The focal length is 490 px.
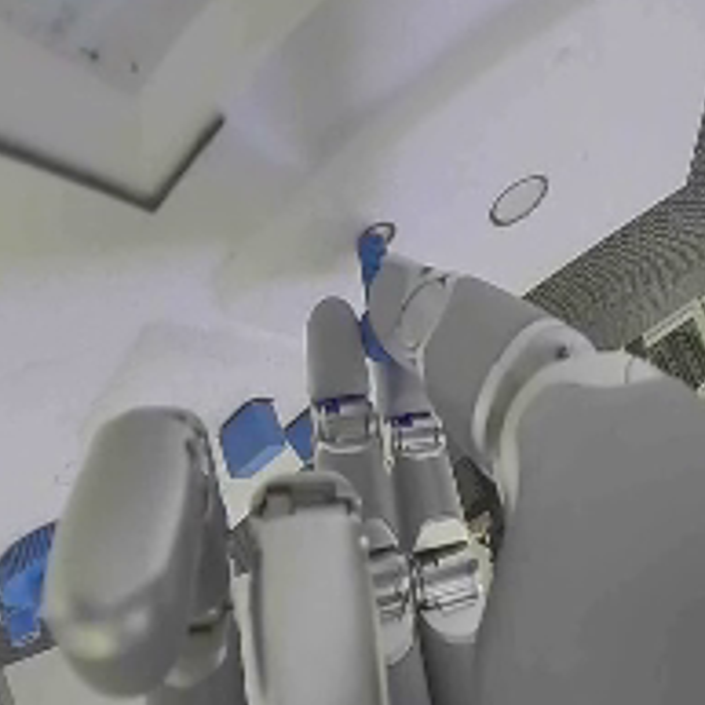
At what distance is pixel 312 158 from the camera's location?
11.1cm

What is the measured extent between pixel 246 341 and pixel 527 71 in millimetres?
104

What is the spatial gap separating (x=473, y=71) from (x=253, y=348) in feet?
0.32

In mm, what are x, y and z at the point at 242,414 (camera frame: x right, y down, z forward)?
(-42, 18, 191)

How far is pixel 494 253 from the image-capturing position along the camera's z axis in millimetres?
189

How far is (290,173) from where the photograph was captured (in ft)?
0.37

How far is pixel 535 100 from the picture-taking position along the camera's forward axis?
0.405 feet

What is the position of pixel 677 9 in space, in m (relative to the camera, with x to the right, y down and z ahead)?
(0.083, -0.085, 0.110)

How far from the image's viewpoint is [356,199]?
0.13 metres

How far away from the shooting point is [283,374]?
19.0 centimetres

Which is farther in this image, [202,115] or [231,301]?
[231,301]

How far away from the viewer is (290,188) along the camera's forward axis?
4.59 inches

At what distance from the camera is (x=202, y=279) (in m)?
0.13

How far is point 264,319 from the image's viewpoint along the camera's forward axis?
157 millimetres

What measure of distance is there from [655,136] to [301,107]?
0.14 metres

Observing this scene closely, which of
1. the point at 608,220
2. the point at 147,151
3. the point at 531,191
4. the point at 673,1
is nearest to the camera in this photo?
the point at 147,151

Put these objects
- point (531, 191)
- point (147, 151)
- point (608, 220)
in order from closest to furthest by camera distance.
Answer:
point (147, 151) → point (531, 191) → point (608, 220)

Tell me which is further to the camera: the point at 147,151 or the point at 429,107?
the point at 429,107

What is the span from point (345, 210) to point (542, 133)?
0.06 m

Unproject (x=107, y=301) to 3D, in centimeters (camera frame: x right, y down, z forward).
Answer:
(-6.1, -1.1, 12.0)

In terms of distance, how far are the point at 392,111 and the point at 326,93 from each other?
0.058 ft

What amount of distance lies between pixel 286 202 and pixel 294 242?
0.56 inches

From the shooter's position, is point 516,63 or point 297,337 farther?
point 297,337
